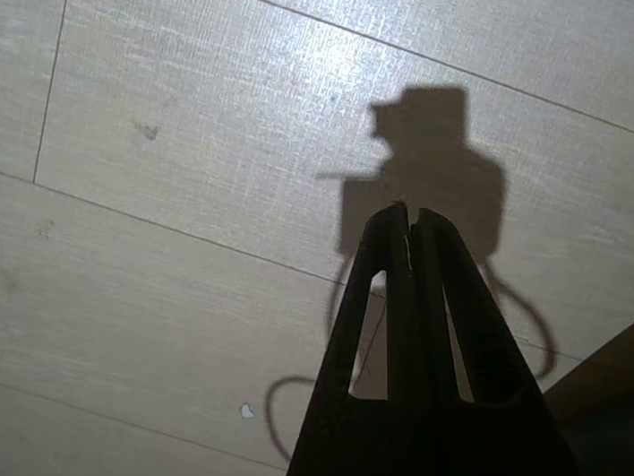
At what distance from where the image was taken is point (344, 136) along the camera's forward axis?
0.472 meters

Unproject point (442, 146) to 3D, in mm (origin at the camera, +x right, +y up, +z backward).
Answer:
(102, 74, -467)

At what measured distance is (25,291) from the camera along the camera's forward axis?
0.538m

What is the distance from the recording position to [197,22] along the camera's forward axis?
1.511 ft

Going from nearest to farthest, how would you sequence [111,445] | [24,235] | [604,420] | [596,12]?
[596,12] < [604,420] < [24,235] < [111,445]

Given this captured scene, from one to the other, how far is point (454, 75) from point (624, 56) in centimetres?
13.1

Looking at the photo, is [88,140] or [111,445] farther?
[111,445]

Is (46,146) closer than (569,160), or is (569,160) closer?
(569,160)

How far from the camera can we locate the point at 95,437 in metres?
0.574

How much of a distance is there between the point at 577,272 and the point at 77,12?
456 mm

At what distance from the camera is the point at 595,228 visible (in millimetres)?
472

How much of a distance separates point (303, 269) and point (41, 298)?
0.782 ft

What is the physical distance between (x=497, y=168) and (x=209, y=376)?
1.037 feet

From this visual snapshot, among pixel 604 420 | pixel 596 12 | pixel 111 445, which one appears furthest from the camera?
pixel 111 445

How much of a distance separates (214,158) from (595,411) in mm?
401

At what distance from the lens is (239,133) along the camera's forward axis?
48.0 cm

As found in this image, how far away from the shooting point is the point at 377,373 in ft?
1.710

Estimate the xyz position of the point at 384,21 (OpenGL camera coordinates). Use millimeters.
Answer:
(53, 165, -447)

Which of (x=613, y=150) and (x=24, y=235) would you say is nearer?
(x=613, y=150)

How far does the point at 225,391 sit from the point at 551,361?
0.299m

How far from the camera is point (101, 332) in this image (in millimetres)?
541

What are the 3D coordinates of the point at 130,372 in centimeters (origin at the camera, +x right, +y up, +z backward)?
(-17.1, -12.4, -54.9)

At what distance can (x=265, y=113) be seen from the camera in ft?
1.553
